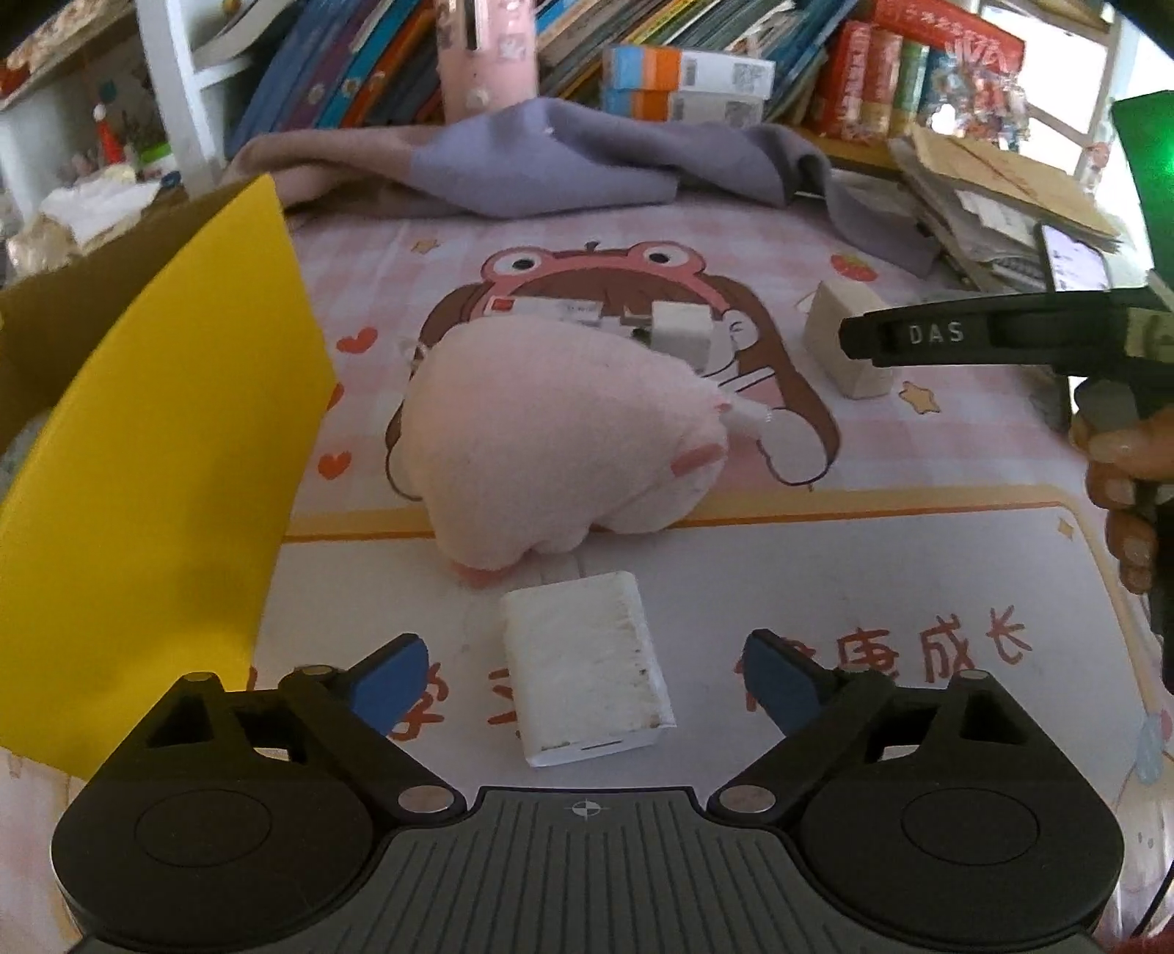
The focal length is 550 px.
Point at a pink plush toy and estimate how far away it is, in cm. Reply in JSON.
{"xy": [540, 432], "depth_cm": 15.4}
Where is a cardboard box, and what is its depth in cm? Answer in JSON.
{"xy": [177, 359], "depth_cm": 12.8}
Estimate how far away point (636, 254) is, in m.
0.327
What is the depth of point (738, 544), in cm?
20.3
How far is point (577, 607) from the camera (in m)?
0.159
